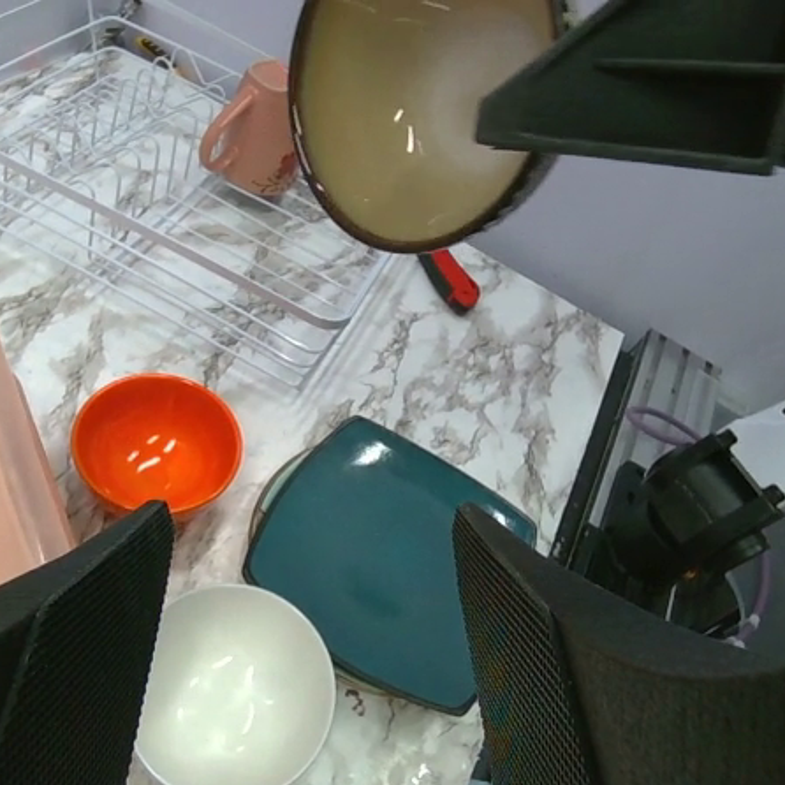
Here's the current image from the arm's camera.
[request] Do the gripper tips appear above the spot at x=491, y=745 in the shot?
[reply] Yes.
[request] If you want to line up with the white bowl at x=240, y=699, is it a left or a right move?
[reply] The white bowl at x=240, y=699? left.
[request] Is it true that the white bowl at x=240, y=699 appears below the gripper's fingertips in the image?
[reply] Yes.
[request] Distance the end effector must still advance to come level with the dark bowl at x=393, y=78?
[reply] Roughly 7.2 inches.
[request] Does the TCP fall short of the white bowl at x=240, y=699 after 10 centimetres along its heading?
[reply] No
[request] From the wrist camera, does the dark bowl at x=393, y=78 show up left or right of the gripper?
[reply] The dark bowl at x=393, y=78? right.
